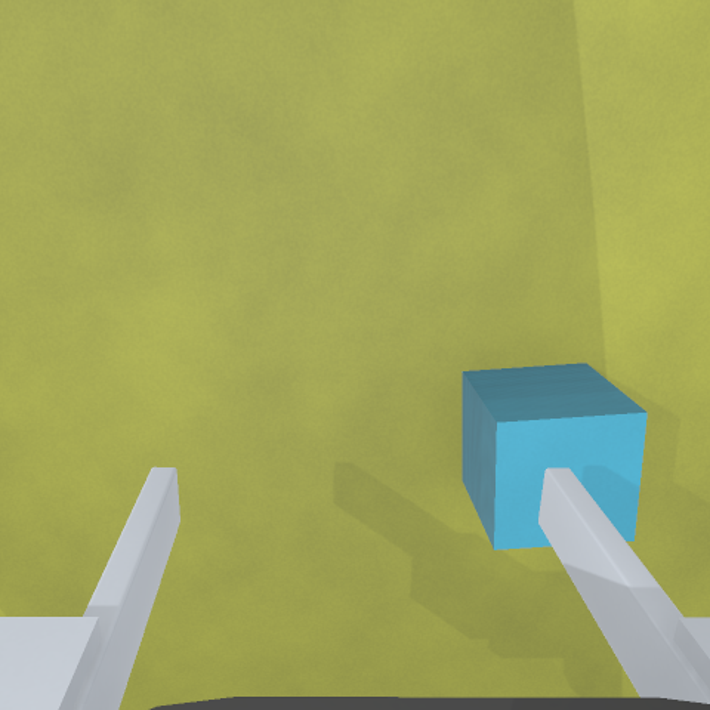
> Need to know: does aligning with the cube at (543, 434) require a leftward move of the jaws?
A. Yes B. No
B. No
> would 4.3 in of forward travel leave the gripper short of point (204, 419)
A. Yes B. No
B. No
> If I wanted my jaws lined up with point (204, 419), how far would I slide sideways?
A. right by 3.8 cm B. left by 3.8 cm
B. left by 3.8 cm
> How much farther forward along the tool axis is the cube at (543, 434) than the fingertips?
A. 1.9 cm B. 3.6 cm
A. 1.9 cm
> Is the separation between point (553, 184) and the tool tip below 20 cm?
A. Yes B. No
A. Yes
